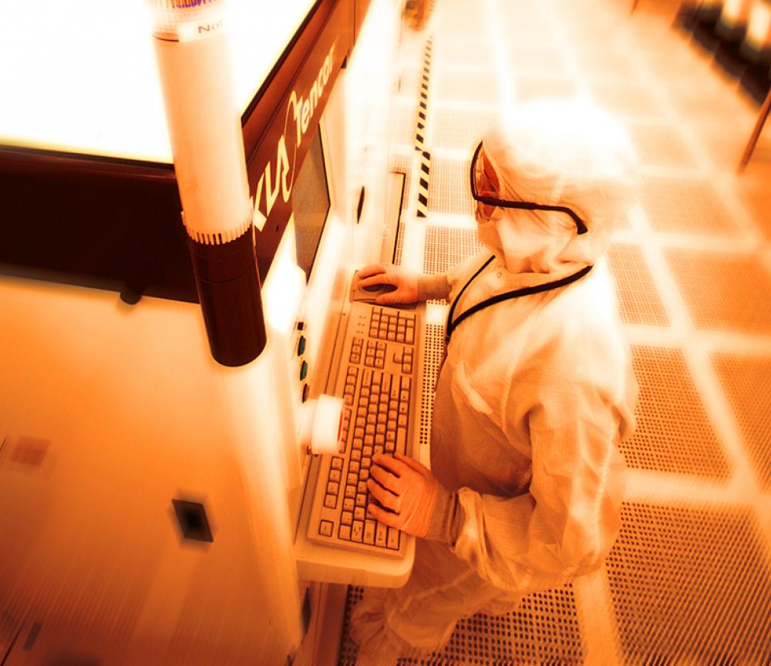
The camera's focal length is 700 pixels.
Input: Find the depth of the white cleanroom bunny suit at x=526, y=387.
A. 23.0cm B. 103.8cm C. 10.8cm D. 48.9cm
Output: B. 103.8cm
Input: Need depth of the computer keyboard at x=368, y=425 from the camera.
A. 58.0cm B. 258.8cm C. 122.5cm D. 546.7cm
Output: C. 122.5cm
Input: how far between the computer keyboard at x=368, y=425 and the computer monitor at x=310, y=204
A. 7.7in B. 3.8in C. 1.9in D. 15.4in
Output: D. 15.4in
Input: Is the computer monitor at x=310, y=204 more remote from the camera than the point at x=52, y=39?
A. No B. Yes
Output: B. Yes
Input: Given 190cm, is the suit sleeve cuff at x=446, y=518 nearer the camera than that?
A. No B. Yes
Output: B. Yes
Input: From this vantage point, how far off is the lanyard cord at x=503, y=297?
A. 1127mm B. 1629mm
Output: A. 1127mm
